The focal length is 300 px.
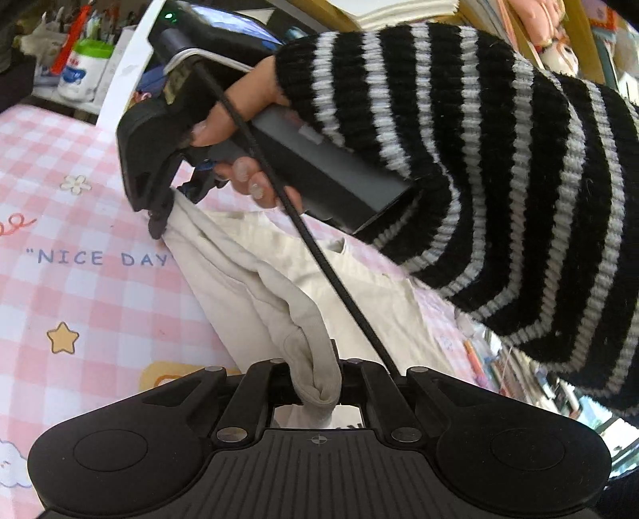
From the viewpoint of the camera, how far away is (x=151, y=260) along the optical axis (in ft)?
0.728

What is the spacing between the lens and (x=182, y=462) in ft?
0.157

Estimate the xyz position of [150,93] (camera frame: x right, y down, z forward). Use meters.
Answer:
(-0.266, -0.284, 0.347)

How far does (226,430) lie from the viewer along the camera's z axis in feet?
0.202

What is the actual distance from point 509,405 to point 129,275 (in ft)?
0.788

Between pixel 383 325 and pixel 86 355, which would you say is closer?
pixel 86 355

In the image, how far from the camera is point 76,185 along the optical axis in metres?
0.214

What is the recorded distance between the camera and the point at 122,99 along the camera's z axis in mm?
299

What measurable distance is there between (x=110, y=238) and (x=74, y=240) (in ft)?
0.113

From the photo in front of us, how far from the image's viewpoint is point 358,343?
311 mm

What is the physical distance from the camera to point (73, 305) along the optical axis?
0.148 metres

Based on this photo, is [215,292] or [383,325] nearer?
[215,292]

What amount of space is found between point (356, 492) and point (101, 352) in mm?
173

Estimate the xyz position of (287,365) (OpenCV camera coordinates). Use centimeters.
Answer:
(-1.2, 3.4, 10.8)

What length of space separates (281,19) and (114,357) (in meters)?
0.518

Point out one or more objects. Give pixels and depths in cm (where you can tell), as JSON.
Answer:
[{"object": "white tub", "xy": [80, 68]}, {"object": "black-and-white striped sleeve", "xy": [475, 157]}, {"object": "cream garment", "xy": [367, 279], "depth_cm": 42.2}]

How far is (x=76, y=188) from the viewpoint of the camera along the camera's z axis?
0.212 meters
